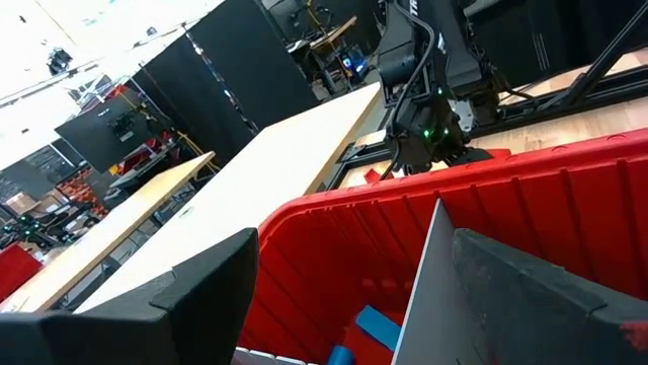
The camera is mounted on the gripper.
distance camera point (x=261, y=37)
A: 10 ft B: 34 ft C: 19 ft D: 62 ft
A
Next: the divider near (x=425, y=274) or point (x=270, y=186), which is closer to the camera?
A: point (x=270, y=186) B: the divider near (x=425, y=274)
B
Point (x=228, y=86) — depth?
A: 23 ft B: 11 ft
B
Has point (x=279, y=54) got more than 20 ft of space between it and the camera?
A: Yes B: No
B
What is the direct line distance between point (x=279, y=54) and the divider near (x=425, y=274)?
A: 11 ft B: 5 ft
A
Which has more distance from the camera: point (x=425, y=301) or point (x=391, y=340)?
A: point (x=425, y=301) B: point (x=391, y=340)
B
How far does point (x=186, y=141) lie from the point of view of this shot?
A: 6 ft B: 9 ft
B
